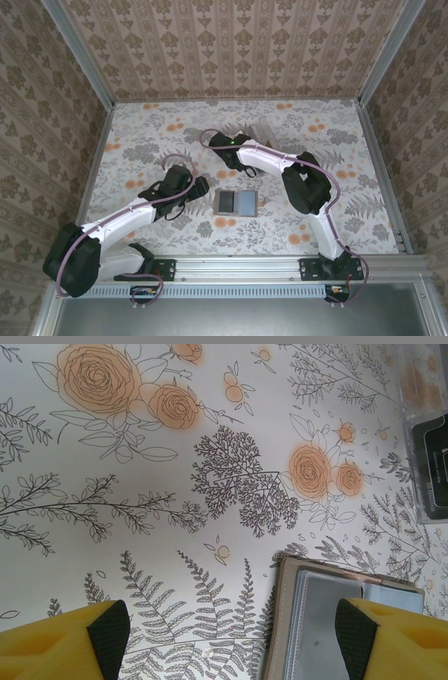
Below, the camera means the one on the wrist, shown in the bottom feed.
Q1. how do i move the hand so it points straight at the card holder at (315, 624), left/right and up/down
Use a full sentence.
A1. To center the card holder at (315, 624) on the tool axis, the gripper moves 5.6 centimetres to the right and 7.1 centimetres down.

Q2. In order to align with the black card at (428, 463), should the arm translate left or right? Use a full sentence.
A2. With the gripper as reference, the black card at (428, 463) sits to the right.

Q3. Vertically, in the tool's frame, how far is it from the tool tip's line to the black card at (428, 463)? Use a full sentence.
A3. In the tool frame, the up-or-down offset from the tool line to the black card at (428, 463) is 0.2 centimetres up.

